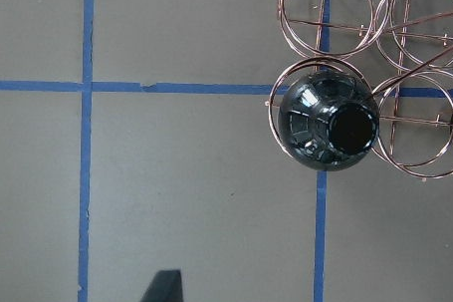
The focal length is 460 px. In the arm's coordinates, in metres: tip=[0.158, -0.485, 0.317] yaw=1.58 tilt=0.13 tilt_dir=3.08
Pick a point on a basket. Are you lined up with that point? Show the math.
Basket: pixel (422, 47)
Where the gripper would land: (296, 175)
Gap right in the picture ≈ 0.131 m
Gap up in the picture ≈ 0.131 m
Picture right, in the arm's axes = (cos(yaw), sin(yaw)) = (cos(1.58), sin(1.58)) = (-0.009, 1.000)
Picture up, in the arm's axes = (-sin(yaw), cos(yaw)) = (-1.000, -0.009)
Move = gap right · picture right + gap up · picture up = 0.131 · (-0.009, 1.000) + 0.131 · (-1.000, -0.009) = (-0.132, 0.130) m
New position = tip + move = (0.158, -0.485) + (-0.132, 0.130) = (0.026, -0.355) m
Length of the move = √((-0.132)² + 0.130²) = 0.185 m
Lined up (within 0.02 m)? 0.185 ≥ 0.02, so no
